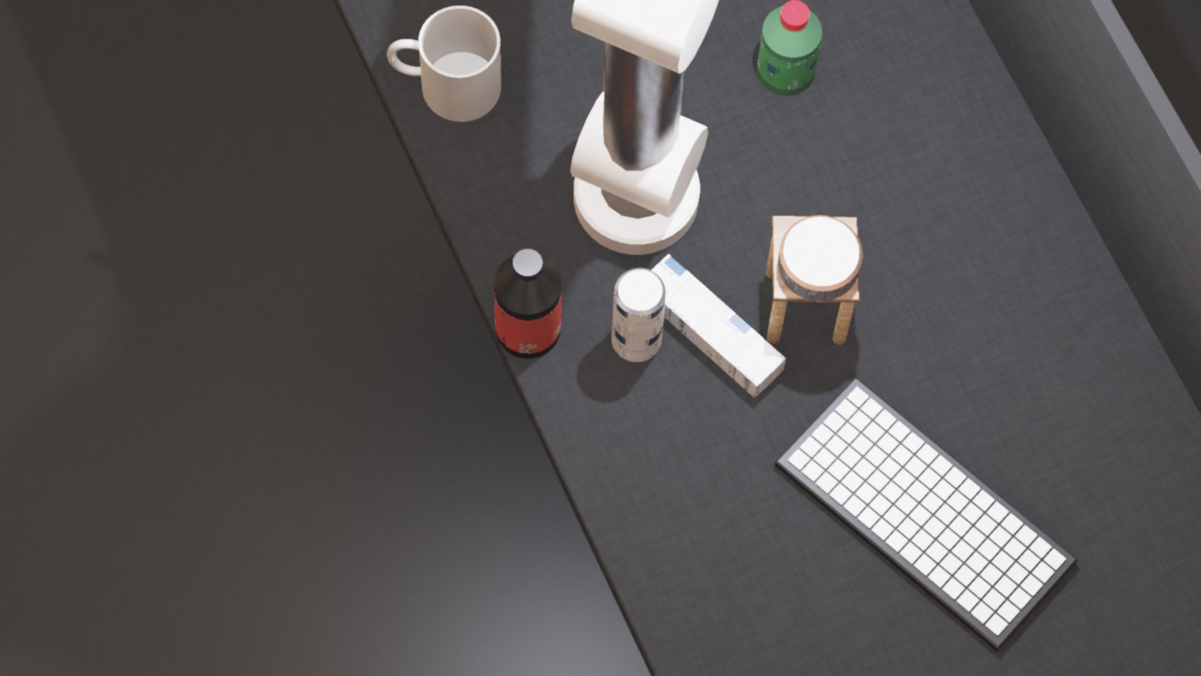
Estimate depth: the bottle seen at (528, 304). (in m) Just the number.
3.11
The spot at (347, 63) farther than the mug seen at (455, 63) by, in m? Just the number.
0.76
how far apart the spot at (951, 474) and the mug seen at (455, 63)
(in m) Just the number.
0.71
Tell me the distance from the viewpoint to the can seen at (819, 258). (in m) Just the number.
3.10
